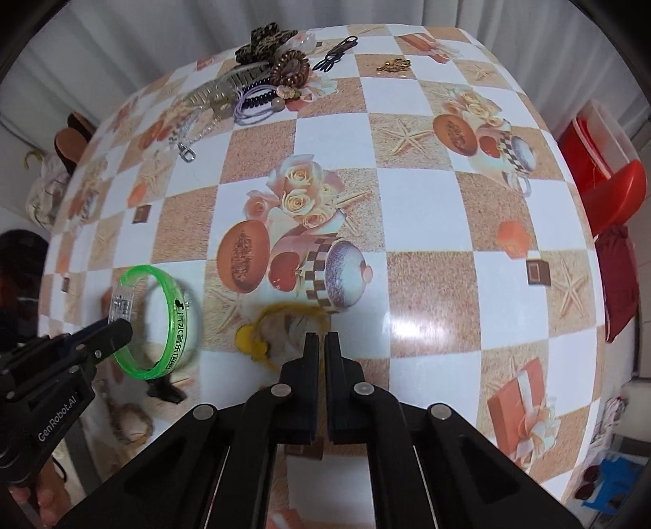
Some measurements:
closest between the point at column 511, row 348 and the point at column 147, row 322 ... the point at column 511, row 348
Euclidean the point at column 245, row 308–the point at column 463, row 130 ... 9.2 inches
the point at column 365, row 176 depth estimate ... 6.7 inches
